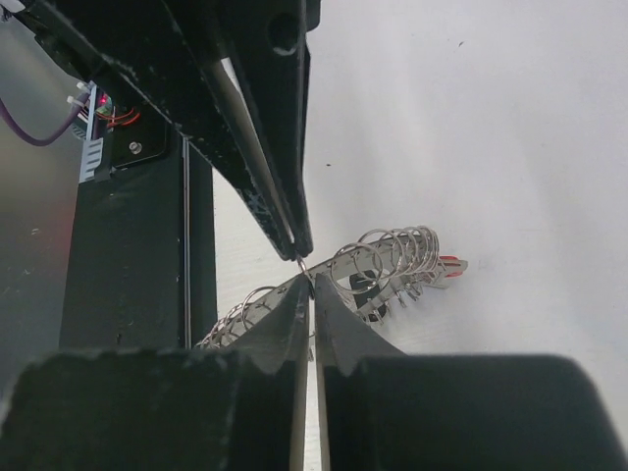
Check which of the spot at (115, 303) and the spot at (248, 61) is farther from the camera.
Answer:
In this photo, of the spot at (115, 303) and the spot at (248, 61), the more distant one is the spot at (115, 303).
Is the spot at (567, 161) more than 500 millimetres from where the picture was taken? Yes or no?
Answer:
No.
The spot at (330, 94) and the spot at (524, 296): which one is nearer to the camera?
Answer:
Measured from the camera, the closer of the spot at (330, 94) and the spot at (524, 296) is the spot at (524, 296).
